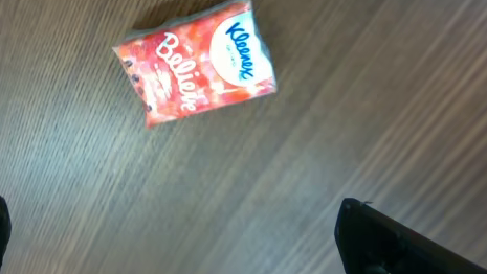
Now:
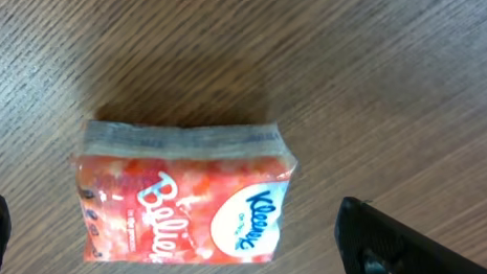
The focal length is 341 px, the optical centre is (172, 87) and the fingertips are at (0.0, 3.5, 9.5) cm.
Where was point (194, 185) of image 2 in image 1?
[187, 32]
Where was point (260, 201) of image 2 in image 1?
[235, 31]
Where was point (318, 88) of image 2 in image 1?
out of view
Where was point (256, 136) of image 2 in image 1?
[227, 1]
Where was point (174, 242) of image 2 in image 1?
[192, 81]
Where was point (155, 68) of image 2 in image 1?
out of view
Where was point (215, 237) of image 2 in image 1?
[218, 70]
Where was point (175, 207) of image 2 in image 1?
[181, 52]
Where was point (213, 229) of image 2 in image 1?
[213, 62]
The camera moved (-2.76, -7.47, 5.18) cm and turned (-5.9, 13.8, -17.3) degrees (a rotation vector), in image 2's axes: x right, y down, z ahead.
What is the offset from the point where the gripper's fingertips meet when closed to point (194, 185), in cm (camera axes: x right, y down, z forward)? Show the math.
In image 1: (187, 32)
Lens distortion: small
Without the rotation = (187, 32) rotated by (5.9, -13.8, 17.3) degrees = (126, -11)
Disparity in y = -11 − 185 = -196 px
Pixels from centre = -11 − 87 = -98 px
Depth = (focal length × move down − pixels from centre × move ahead) / disparity = (341 × (-7.47) − (-98) × 5.18) / (-196) = (-2547.27 − (-507.64)) / (-196) = -2039.63 / (-196) = 10.4 cm
Right of the camera = (x − centre x) × depth / focal length = (194 − 172) × 10.4 / 341 = 0.7 cm
Down from the camera = (y − centre y) × depth / focal length = (185 − 87) × 10.4 / 341 = 3.0 cm
From the fingertips = (right, down, depth) − fingertips = (0.7, 3.0, 10.4) − (0.0, 3.5, 9.5) = (0.7, -0.5, 0.9) cm
Between the fingers? maybe
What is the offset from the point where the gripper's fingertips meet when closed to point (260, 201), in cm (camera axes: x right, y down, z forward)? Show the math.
In image 1: (235, 31)
Lens distortion: small
Without the rotation = (235, 31) rotated by (5.9, -13.8, 17.3) degrees = (173, 5)
Disparity in y = 5 − 201 = -196 px
Pixels from centre = 5 − 87 = -82 px
Depth = (focal length × move down − pixels from centre × move ahead) / disparity = (341 × (-7.47) − (-82) × 5.18) / (-196) = (-2547.27 − (-424.76)) / (-196) = -2122.51 / (-196) = 10.8 cm
Right of the camera = (x − centre x) × depth / focal length = (260 − 172) × 10.8 / 341 = 2.8 cm
Down from the camera = (y − centre y) × depth / focal length = (201 − 87) × 10.8 / 341 = 3.6 cm
From the fingertips = (right, down, depth) − fingertips = (2.8, 3.6, 10.8) − (0.0, 3.5, 9.5) = (2.8, 0.1, 1.3) cm
Between the fingers? maybe
